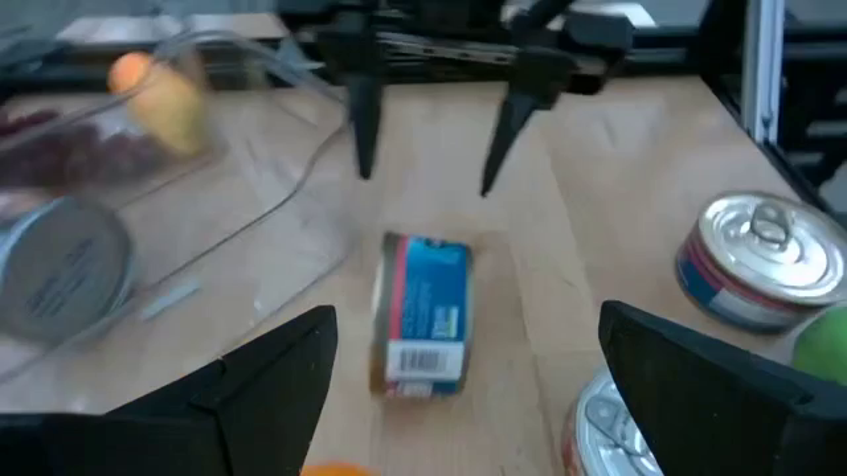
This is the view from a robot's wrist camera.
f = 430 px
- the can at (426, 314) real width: 4.1 cm
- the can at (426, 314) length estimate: 7.4 cm
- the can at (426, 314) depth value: 18.6 cm
